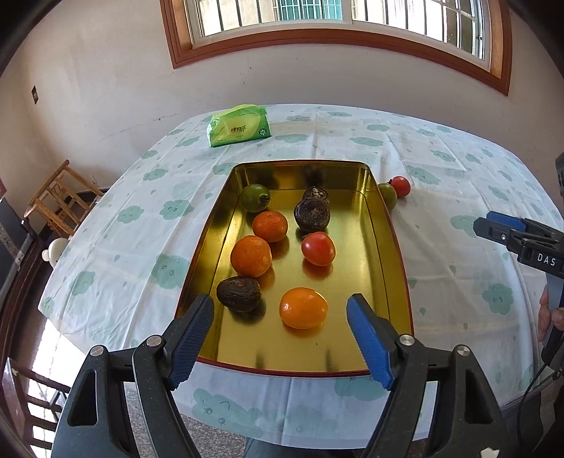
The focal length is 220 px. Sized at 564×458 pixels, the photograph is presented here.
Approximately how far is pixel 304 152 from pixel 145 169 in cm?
36.6

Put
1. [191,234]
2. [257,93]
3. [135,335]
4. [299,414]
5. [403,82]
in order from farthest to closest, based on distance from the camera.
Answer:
[257,93] > [403,82] > [191,234] > [135,335] > [299,414]

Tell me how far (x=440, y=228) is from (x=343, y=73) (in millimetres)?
730

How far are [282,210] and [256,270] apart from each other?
0.10m

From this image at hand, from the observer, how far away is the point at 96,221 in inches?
12.61

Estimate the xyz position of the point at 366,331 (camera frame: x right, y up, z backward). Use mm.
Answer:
(37, -40, -83)

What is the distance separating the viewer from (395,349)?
2.56 inches

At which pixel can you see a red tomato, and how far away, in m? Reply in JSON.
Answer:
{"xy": [401, 186], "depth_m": 0.261}

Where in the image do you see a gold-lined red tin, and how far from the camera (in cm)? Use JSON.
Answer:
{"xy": [384, 247], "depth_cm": 19.8}

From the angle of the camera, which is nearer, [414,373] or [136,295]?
[414,373]

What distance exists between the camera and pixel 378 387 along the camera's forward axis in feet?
0.45

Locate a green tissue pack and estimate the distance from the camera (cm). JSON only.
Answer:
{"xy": [239, 126], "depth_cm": 40.4}

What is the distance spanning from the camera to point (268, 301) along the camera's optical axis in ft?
0.66

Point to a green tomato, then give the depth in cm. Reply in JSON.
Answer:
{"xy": [255, 197], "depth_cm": 25.4}

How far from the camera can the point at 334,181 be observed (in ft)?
0.91

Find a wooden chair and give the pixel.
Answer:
(56, 197)

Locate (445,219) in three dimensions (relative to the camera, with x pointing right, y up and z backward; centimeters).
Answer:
(23.1, 2.9, -24.2)

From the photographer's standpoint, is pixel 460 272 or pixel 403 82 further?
pixel 403 82

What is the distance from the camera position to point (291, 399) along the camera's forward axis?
14.0 cm

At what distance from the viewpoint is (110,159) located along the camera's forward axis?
45.69 inches

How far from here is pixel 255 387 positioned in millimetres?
149

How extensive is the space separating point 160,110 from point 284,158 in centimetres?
96.3
